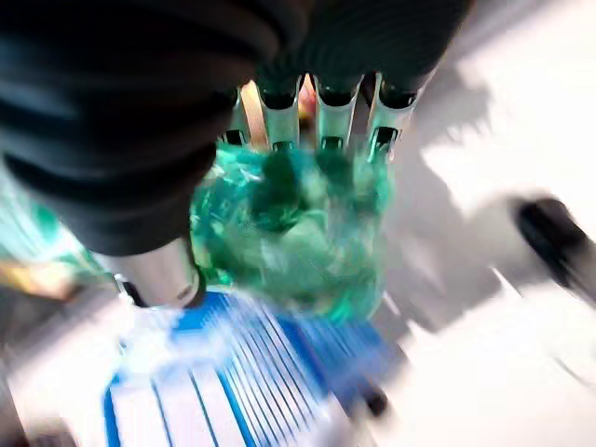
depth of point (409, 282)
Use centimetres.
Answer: 58.3 centimetres
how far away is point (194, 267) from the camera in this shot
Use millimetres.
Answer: 106 millimetres
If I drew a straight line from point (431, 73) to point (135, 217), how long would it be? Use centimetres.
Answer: 9.5 centimetres
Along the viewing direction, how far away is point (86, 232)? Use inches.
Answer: 2.7 inches
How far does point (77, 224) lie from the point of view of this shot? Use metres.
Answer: 0.066 metres
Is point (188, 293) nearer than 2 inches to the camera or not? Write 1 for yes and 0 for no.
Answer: 0
